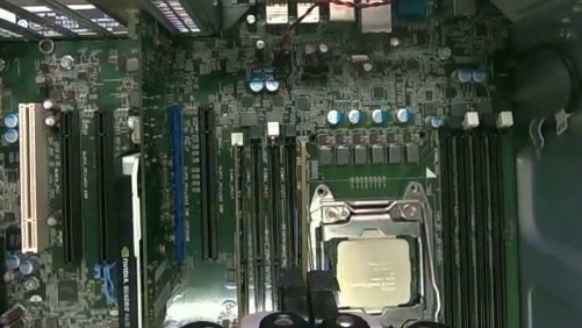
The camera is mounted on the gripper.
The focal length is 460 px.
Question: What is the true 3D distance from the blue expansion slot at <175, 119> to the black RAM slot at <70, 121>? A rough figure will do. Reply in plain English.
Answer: I get 61 millimetres.

